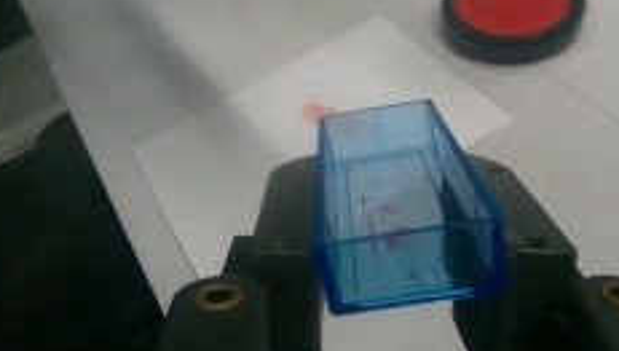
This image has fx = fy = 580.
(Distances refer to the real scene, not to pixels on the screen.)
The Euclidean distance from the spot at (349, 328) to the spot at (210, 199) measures 89 mm.
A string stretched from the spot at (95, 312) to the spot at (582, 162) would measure 210 mm.
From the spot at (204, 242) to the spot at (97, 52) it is 162 mm.
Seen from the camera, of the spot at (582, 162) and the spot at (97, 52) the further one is the spot at (97, 52).
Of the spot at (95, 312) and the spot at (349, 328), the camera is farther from the spot at (95, 312).
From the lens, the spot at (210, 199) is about 260 mm away.
